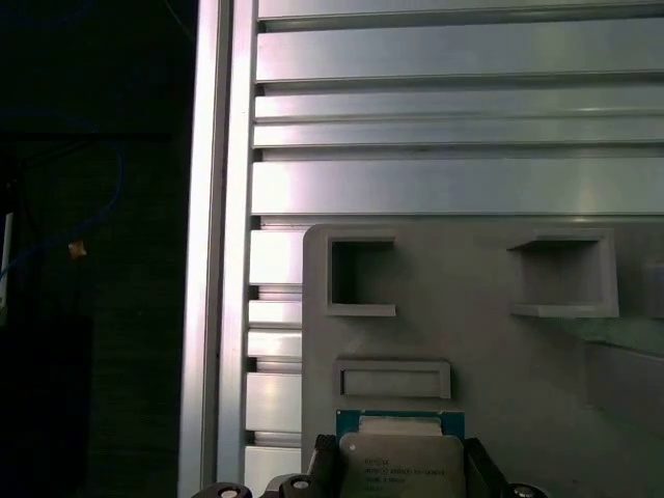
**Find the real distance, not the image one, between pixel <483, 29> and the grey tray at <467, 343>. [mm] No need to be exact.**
174 mm

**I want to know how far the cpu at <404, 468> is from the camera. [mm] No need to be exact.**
121 mm

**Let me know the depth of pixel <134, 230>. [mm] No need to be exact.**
1052 mm

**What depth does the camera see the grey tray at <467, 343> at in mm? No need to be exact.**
211 mm

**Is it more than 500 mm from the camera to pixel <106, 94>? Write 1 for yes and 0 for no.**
1

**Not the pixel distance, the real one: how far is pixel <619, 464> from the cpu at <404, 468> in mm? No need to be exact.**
151 mm

